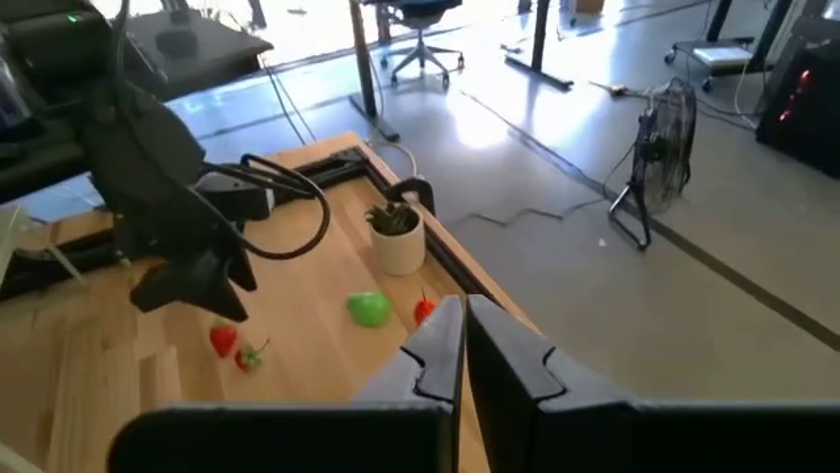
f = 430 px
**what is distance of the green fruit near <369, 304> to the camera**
about 55.2 cm

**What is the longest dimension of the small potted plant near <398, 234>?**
about 10.2 cm

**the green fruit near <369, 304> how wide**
about 5.6 cm

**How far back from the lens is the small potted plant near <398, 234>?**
about 58.9 cm

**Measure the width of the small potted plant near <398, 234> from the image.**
about 7.0 cm

